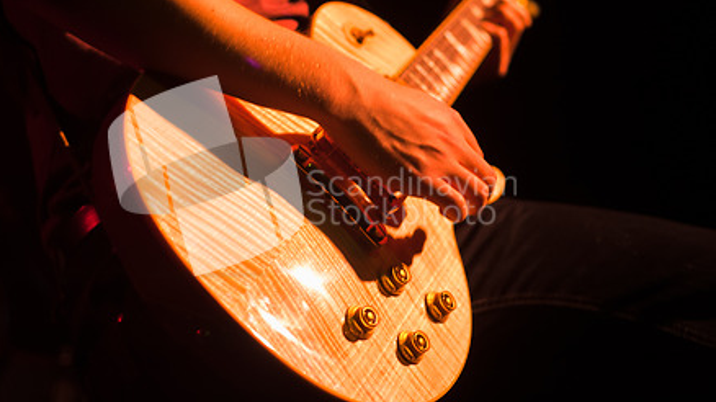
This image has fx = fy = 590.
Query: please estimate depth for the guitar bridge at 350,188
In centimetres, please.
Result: Approximately 45.0 cm.
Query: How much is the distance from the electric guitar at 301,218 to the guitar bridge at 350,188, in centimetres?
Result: Approximately 4.8 cm.
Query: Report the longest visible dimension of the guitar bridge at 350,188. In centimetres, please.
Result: Approximately 9.9 cm.
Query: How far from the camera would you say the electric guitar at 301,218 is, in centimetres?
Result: Approximately 42.7 cm.
